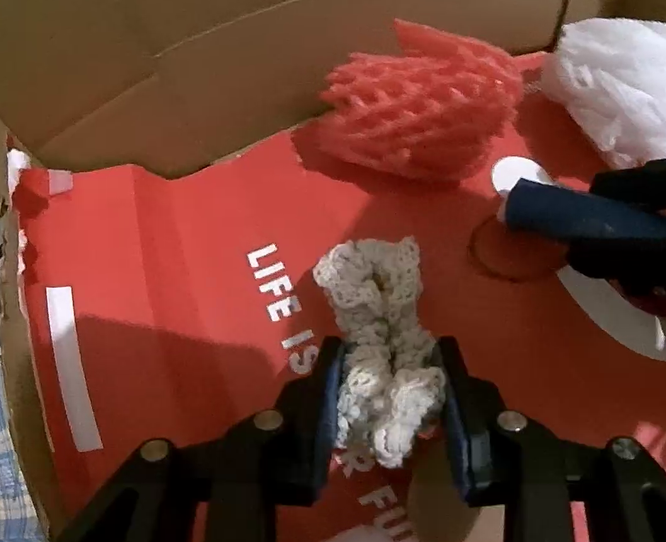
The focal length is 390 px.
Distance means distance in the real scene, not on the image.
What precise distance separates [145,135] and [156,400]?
108mm

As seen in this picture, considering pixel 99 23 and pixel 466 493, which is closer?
pixel 466 493

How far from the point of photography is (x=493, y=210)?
0.15 meters

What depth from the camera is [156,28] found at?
0.11 m

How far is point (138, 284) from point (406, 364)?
0.336ft

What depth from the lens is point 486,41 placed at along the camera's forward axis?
0.555 feet

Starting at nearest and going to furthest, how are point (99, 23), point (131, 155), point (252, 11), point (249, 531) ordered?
1. point (249, 531)
2. point (99, 23)
3. point (252, 11)
4. point (131, 155)

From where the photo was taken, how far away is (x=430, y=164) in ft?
0.47

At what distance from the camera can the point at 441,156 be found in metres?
0.14

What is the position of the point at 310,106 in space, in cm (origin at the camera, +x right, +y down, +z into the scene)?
(-1.2, -7.8, 17.5)

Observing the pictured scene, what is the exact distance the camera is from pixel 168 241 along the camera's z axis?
0.16 m

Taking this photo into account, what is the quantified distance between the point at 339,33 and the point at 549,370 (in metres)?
0.16

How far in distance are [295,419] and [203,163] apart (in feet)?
0.46

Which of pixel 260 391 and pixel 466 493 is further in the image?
pixel 260 391

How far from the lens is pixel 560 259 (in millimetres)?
141

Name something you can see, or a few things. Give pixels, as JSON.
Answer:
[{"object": "red foam net", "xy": [419, 115]}, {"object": "white mesh pouf", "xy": [627, 97]}]

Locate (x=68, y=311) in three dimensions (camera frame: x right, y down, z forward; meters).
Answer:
(-0.099, 0.016, 0.118)

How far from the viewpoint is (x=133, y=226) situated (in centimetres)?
14.5
